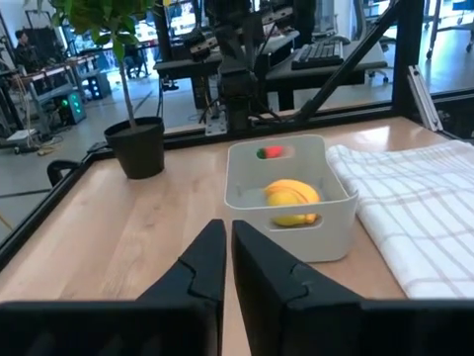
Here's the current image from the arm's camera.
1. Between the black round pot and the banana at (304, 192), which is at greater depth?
the black round pot
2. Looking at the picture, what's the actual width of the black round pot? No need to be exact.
about 9cm
